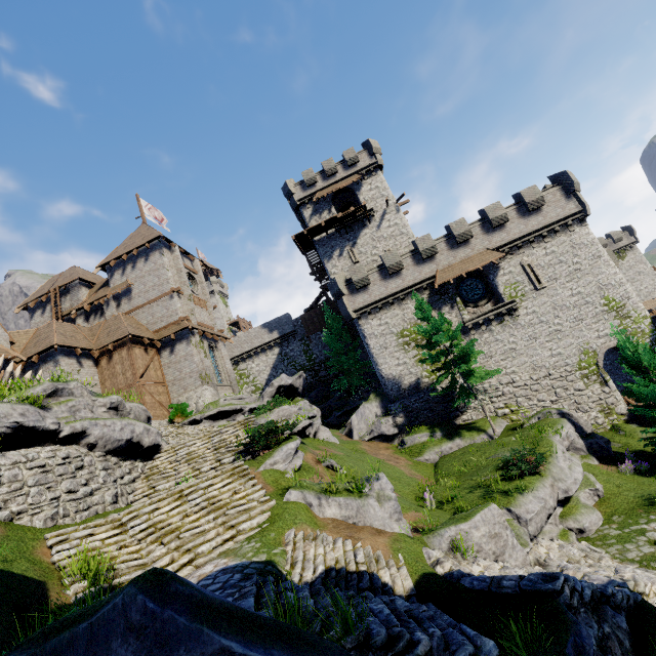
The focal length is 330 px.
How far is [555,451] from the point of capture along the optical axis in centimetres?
1553

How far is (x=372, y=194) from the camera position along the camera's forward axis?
35.8m

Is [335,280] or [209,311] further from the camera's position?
[209,311]

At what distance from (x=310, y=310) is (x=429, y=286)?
22650 millimetres

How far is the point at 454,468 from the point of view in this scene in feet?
59.0

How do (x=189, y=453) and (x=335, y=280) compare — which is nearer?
(x=189, y=453)

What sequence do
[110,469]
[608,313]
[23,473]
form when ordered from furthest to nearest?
1. [608,313]
2. [110,469]
3. [23,473]

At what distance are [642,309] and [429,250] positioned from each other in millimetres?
15625

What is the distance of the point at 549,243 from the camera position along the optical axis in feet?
85.2

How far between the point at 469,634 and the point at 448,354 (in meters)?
19.1

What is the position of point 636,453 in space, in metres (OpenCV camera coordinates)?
(17.48, 7.12, 18.61)

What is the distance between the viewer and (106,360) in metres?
24.5

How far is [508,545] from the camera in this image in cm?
1028

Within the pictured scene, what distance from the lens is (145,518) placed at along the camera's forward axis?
9.68 meters

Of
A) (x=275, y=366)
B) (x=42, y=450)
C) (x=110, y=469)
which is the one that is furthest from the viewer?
(x=275, y=366)

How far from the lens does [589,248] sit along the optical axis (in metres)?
25.3

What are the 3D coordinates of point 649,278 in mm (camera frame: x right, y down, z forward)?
(51648, -7990, 52719)

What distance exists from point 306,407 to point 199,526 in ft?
45.3

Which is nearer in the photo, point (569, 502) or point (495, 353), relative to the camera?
point (569, 502)

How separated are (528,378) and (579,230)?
12.6 m

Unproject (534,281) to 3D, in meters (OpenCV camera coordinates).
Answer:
(16.07, -3.63, 25.52)

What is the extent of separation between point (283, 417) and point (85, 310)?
23.2 m

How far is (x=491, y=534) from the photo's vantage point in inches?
407
